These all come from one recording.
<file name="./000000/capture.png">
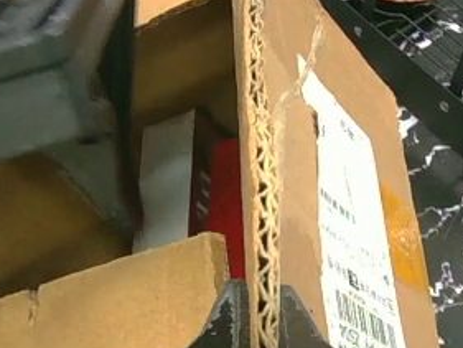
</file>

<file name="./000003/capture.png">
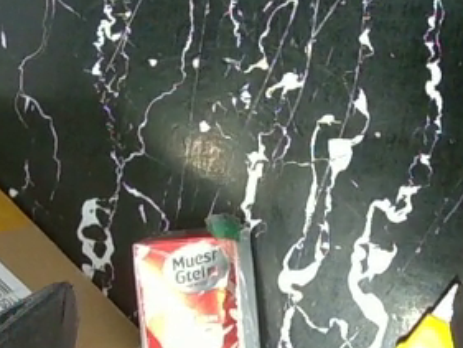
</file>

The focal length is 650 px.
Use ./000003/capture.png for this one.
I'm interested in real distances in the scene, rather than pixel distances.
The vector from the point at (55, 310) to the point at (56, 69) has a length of 29 centimeters.
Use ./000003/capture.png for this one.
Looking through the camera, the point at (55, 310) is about 13 centimeters away.
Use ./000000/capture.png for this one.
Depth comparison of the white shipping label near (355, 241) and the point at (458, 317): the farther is the point at (458, 317).
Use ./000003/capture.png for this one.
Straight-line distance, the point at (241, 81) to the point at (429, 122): 11 centimeters.
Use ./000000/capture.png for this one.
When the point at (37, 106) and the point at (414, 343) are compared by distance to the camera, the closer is the point at (37, 106).
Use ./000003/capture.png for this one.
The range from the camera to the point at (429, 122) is 34 centimeters.
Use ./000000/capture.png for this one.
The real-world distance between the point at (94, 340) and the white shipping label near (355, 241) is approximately 8 centimeters.
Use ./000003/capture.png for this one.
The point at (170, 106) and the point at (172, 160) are 3 centimeters apart.
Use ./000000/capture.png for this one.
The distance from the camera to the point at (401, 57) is 49 centimeters.
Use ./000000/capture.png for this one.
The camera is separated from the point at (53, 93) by 15 centimeters.
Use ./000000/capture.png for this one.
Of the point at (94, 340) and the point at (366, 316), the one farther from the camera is the point at (94, 340).
